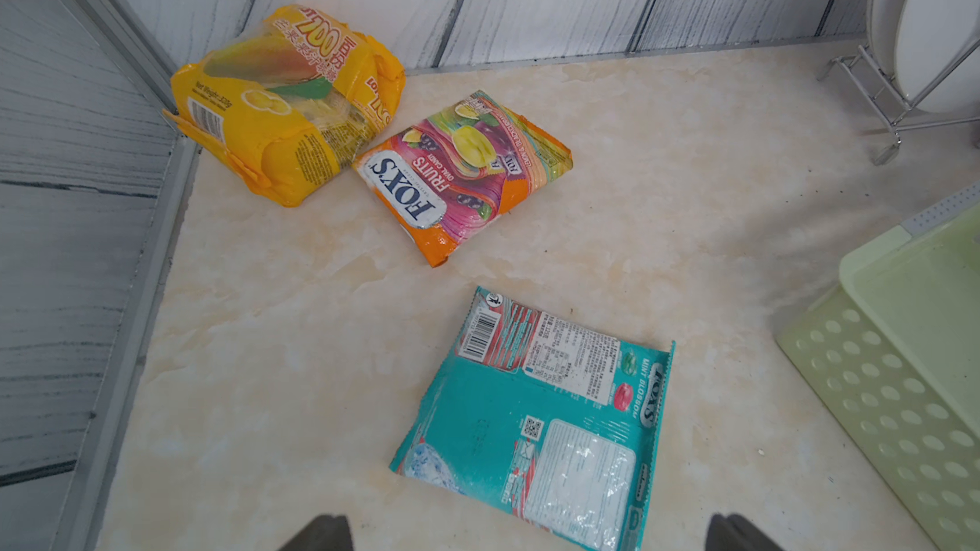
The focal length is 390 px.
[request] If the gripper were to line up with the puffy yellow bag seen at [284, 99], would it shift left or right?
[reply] Left!
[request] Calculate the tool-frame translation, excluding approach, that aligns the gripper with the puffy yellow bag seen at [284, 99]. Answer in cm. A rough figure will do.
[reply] Move 19 centimeters left and 8 centimeters up.
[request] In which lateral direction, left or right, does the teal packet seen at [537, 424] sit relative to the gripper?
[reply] Should be right.
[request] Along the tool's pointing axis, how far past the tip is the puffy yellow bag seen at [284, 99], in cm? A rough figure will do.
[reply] Approximately 30 centimeters.
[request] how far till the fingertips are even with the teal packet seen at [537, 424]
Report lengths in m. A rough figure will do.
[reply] Around 0.13 meters to go.
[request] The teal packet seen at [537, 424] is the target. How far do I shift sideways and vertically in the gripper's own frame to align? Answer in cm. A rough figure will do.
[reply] Move 1 centimeter right and 9 centimeters down.
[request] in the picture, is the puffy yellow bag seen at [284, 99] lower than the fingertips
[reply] No.
